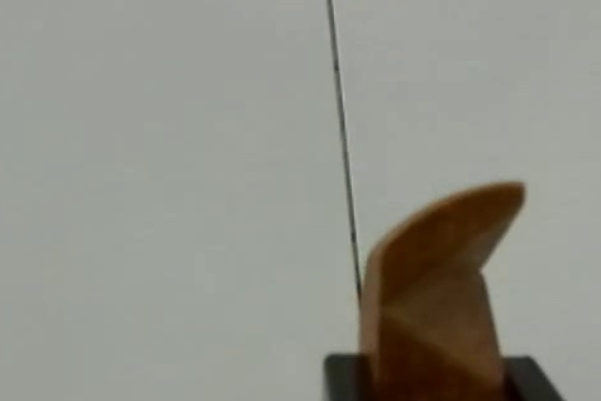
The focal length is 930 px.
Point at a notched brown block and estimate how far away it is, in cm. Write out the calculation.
Location: (432, 349)
Endpoints: (372, 378), (502, 389)
Apparent size = sqrt((502 - 372)^2 + (389 - 378)^2) = 130 px
Real size: about 2.2 cm
Distance = focal length * real size / apparent size = 930 * 2.2 / 130 = 15.7 cm
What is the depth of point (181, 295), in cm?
31.9
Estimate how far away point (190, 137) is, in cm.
30.7
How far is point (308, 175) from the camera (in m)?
0.308
